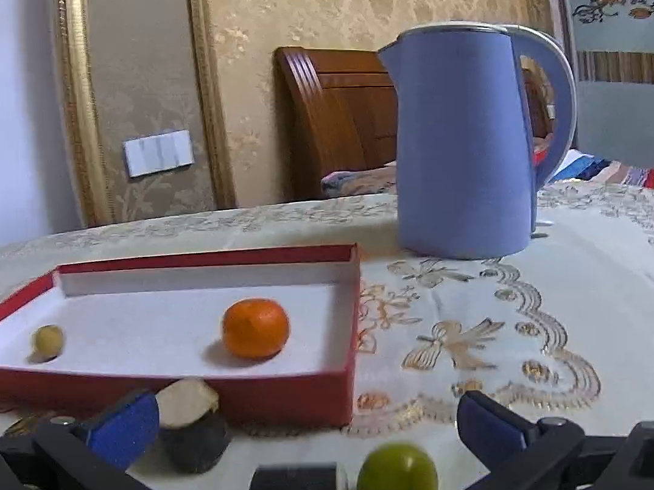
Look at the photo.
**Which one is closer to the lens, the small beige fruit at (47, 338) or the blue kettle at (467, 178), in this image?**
small beige fruit

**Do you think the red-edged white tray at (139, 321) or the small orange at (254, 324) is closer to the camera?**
small orange

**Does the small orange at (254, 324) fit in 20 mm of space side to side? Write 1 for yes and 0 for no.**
0

